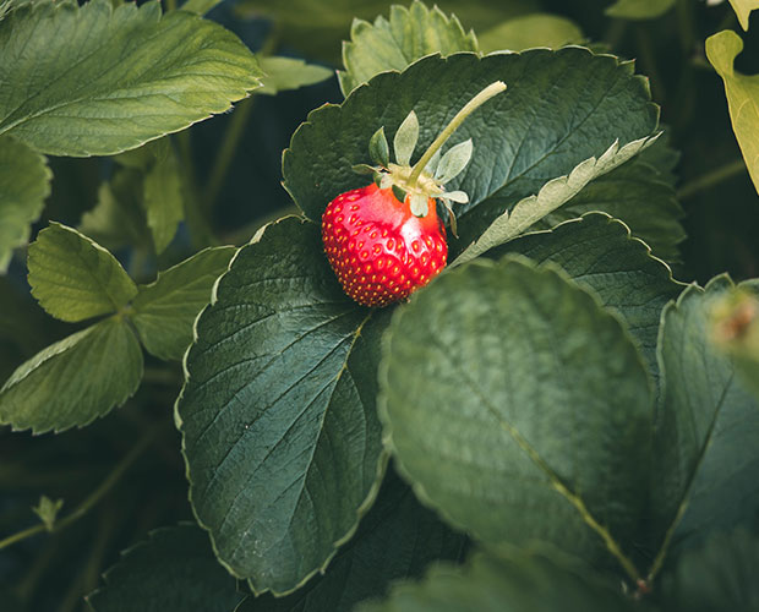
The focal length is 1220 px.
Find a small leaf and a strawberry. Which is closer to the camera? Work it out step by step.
Small leaf: pixel (520, 409), depth ~ 20.4 cm
Strawberry: pixel (398, 213), depth ~ 25.5 cm
Comparison: 20.4 < 25.5
Answer: small leaf
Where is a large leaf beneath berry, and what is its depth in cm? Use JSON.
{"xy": [280, 409], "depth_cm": 24.3}
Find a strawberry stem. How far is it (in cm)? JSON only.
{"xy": [454, 127], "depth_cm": 24.0}
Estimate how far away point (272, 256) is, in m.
0.248
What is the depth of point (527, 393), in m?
0.204
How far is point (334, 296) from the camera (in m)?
0.262
